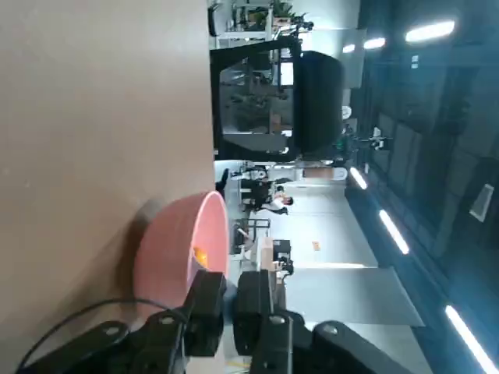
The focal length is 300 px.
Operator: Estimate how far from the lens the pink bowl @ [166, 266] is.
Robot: Approximately 204 millimeters.
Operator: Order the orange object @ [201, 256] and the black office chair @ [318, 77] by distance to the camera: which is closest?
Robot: The orange object.
